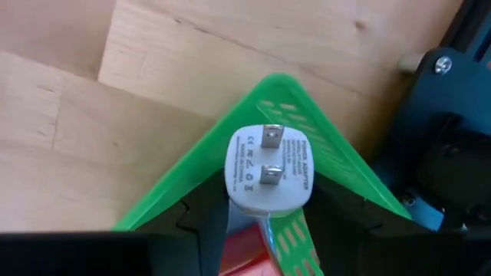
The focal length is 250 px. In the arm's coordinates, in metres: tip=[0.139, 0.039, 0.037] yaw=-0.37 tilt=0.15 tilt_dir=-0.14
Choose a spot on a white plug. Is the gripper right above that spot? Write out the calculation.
White plug: pixel (268, 172)
Where the gripper would land: (269, 180)
Offset right in the picture ≈ -0.007 m
Offset up in the picture ≈ 0.015 m
Picture right, in the arm's axes = (cos(yaw), sin(yaw)) = (cos(-0.37), sin(-0.37)) = (0.932, -0.362)
Picture up, in the arm's axes = (-sin(yaw), cos(yaw)) = (0.362, 0.932)
Move = offset right · picture right + offset up · picture up = -0.007 · (0.932, -0.362) + 0.015 · (0.362, 0.932) = (-0.001, 0.017) m
Target = tip + move = (0.139, 0.039) + (-0.001, 0.017) = (0.138, 0.056) m
Length of the move = √((-0.001)² + 0.017²) = 0.017 m
Lined up (within 0.02 m)? 0.017 < 0.02, so yes
